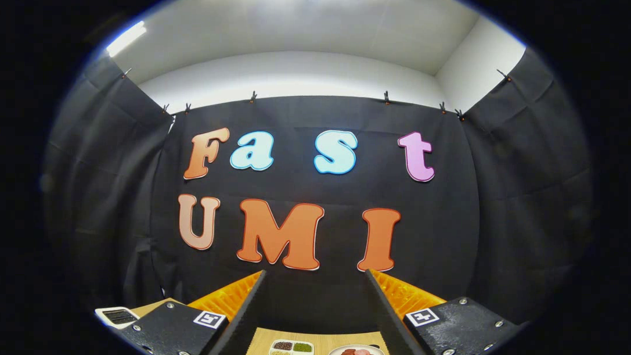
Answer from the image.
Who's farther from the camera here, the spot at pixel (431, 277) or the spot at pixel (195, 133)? spot at pixel (195, 133)
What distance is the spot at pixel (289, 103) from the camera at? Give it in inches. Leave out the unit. 41.5
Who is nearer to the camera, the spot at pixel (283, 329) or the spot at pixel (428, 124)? spot at pixel (283, 329)
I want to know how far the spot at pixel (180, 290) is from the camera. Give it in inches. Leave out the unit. 30.5
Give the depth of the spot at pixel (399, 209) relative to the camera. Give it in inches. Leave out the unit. 28.4
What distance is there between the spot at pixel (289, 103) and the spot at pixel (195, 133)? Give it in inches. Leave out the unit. 27.3
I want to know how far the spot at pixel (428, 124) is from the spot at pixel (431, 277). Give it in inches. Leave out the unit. 34.6
